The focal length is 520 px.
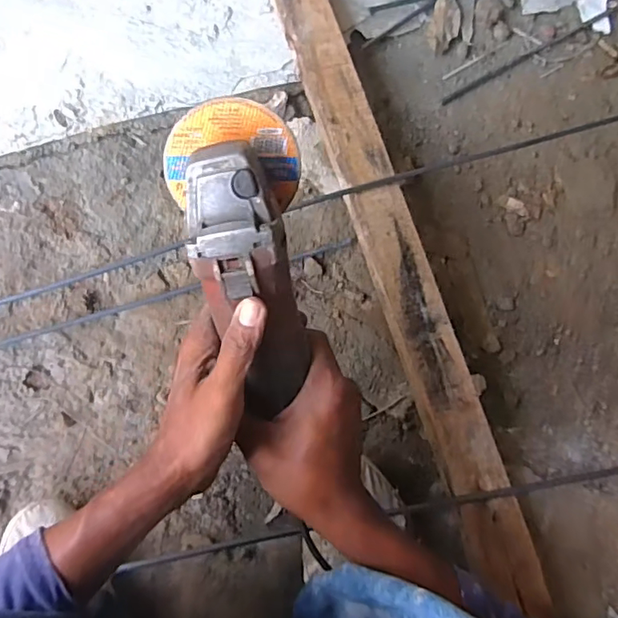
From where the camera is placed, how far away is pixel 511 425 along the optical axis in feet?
2.116

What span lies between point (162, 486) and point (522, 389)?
0.469 m

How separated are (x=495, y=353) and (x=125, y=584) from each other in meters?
0.483

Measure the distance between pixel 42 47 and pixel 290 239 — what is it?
37.8 centimetres

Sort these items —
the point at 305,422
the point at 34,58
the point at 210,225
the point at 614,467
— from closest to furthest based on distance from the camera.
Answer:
the point at 210,225 → the point at 305,422 → the point at 34,58 → the point at 614,467

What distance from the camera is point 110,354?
59.4 cm

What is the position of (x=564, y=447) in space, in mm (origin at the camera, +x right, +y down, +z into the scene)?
(280, 151, 639)

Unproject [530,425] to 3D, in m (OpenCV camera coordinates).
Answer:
(0.248, 0.129, 0.647)

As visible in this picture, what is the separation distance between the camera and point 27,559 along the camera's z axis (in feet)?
1.068

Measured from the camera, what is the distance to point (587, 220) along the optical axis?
705 millimetres

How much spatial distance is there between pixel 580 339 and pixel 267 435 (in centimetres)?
46.8

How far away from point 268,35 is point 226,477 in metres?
0.535

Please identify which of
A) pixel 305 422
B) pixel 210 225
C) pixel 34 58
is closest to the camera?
pixel 210 225

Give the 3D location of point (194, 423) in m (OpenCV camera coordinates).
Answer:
(-0.076, 0.073, 0.342)

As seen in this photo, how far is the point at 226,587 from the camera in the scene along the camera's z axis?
0.563 metres

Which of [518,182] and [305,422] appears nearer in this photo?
[305,422]

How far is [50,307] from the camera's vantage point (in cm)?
57.0

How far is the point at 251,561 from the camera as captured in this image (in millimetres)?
570

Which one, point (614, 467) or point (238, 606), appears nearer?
point (238, 606)

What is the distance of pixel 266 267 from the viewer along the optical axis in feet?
1.106

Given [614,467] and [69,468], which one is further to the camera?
[614,467]

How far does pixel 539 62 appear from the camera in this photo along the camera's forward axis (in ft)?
2.323

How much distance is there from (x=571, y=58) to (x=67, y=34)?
0.657 m
